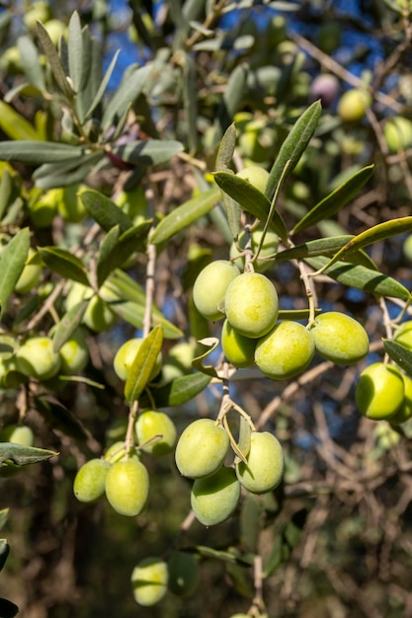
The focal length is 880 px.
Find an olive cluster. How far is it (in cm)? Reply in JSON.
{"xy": [266, 329], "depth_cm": 31.3}
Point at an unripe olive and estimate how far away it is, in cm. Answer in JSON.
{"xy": [251, 304], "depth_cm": 30.4}
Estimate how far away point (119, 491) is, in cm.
34.5
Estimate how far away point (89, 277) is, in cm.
41.9
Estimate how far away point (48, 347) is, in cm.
39.2
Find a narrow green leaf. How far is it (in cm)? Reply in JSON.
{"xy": [224, 167], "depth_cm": 33.5}
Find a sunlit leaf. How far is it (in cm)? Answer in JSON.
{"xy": [361, 277], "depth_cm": 34.3}
